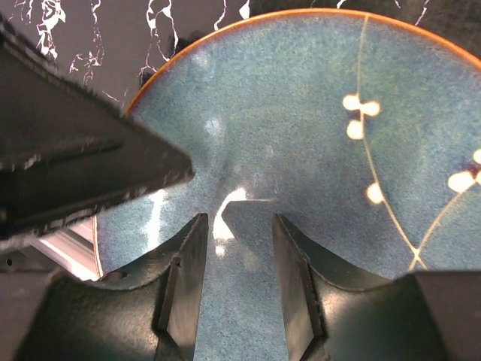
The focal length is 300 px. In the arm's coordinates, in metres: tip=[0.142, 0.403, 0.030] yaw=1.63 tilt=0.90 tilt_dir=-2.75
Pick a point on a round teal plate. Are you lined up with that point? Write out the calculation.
Round teal plate: pixel (331, 119)
Going straight down, the gripper lands at: (245, 220)
Gap right in the image ≈ 0.044 m
Gap up in the image ≈ 0.050 m
Image right, in the arm's axes = (cos(yaw), sin(yaw)) = (cos(1.63), sin(1.63)) = (-0.059, 0.998)
Image up, in the arm's axes = (-sin(yaw), cos(yaw)) = (-0.998, -0.059)
Move = gap right * image right + gap up * image up = 0.044 * (-0.059, 0.998) + 0.050 * (-0.998, -0.059) = (-0.052, 0.041) m
New position = tip + move = (0.142, 0.403) + (-0.052, 0.041) = (0.090, 0.444) m
Distance to move = sqrt((-0.052)^2 + 0.041^2) = 0.066 m
Lined up (within 0.02 m)? 0.066 >= 0.02, so no
